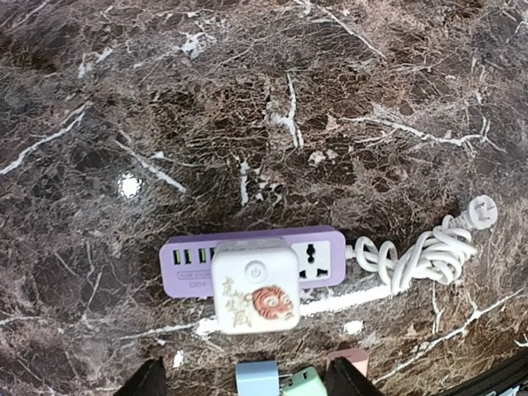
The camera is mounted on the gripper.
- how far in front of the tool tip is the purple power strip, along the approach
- Around 145 mm
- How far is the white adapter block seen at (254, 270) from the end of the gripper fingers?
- Around 97 mm
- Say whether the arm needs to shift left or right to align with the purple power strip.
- Left
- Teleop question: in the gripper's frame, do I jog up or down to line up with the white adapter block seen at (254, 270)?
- Down
